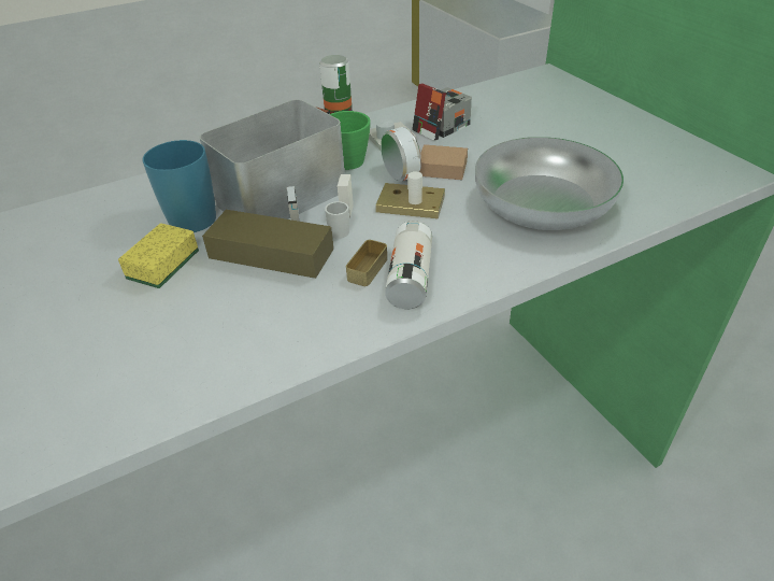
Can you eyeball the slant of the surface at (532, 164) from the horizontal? 45 degrees.
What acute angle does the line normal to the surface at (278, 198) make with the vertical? 90 degrees.
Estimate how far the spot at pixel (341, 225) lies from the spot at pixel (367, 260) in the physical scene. 0.07 metres.
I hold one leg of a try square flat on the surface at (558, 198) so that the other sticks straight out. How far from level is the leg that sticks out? 90 degrees.
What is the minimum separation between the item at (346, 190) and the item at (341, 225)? 0.02 metres.
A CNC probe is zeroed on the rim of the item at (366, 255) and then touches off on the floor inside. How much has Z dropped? 0.02 metres.
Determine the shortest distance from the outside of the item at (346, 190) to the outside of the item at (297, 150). 0.03 metres.
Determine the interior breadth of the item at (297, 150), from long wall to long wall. 0.12 metres.
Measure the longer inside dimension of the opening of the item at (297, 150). 0.19 metres.
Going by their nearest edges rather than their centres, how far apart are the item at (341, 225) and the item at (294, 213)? 0.04 metres.
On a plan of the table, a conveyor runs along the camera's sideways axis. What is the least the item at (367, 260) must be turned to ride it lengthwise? 65 degrees.
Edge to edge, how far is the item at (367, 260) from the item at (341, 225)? 0.05 metres.
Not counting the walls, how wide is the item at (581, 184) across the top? 0.22 metres.
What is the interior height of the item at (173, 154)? 0.11 metres.
